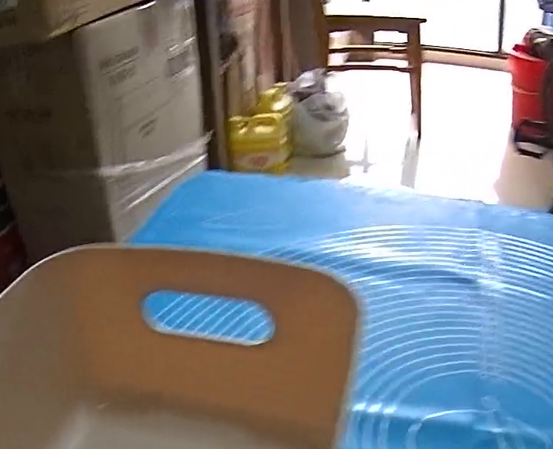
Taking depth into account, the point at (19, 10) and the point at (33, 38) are 5 centimeters apart.
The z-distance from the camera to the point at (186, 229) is 59 centimeters.
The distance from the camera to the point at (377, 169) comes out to 180 centimeters.
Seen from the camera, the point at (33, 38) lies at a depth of 79 centimeters.
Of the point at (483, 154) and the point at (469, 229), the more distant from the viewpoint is the point at (483, 154).
